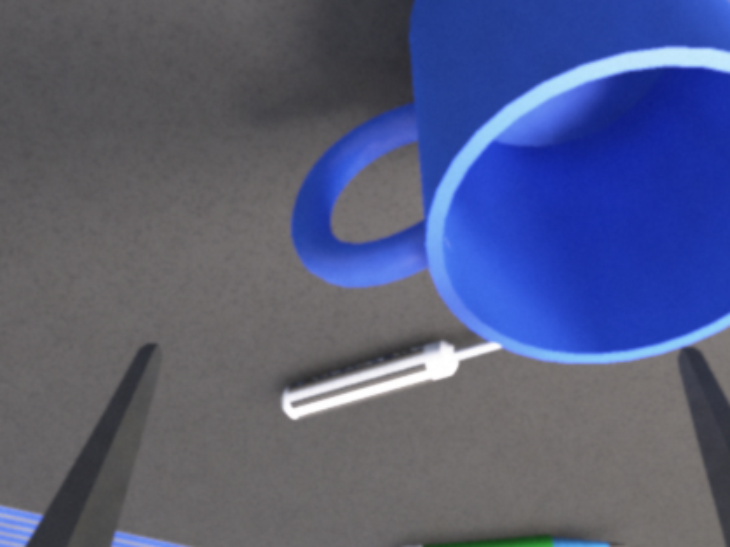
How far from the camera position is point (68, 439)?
0.337 metres

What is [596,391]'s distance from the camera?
312mm

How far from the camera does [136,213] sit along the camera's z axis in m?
0.245

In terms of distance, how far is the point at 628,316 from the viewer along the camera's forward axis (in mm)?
165

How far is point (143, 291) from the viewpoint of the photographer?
270 mm

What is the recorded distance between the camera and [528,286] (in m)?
0.173

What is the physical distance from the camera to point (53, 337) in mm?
288

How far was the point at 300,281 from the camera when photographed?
0.266m
